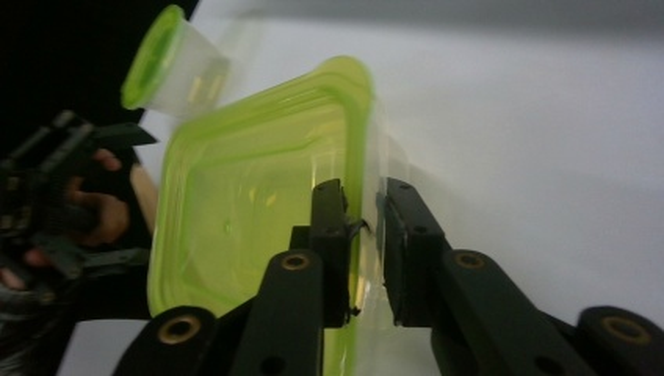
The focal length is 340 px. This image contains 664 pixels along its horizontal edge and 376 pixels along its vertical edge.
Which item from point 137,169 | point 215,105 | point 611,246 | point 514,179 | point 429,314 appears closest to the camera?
point 429,314

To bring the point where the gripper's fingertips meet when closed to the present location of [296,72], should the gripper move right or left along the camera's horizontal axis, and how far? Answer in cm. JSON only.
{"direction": "left", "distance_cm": 3.4}

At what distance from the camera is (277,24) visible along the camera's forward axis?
287mm

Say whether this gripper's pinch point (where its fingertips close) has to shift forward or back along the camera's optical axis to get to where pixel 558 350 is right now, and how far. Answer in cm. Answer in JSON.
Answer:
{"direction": "back", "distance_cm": 6.4}

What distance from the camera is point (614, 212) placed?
103 millimetres

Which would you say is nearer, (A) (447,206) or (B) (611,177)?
(B) (611,177)

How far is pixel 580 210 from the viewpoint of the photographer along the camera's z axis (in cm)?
10.9

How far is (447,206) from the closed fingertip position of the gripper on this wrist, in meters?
0.048

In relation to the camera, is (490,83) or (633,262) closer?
(633,262)

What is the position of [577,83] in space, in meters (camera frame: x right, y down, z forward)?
(0.087, -0.037, 0.120)

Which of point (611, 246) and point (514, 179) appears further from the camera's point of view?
point (514, 179)

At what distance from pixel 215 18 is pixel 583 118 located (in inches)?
15.65

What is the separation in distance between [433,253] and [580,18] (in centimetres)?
11.6

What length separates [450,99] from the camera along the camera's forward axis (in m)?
0.154

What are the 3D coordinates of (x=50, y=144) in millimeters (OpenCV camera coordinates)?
(-214, -33, 257)

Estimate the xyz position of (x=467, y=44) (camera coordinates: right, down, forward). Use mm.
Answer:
(62, -66, 156)

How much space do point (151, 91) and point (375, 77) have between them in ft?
0.678

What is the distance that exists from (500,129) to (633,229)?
0.179 ft

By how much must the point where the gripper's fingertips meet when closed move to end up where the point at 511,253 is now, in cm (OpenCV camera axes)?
(5.5, 1.7, 0.7)

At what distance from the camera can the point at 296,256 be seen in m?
0.073

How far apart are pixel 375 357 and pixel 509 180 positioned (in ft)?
0.293

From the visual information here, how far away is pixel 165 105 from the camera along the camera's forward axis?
310mm

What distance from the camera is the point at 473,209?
5.23 inches

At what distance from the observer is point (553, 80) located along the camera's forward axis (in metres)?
0.126

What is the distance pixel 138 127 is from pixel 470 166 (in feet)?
0.774

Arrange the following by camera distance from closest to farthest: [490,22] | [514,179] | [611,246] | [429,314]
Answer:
[429,314] → [611,246] → [514,179] → [490,22]

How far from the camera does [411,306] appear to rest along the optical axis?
78 millimetres
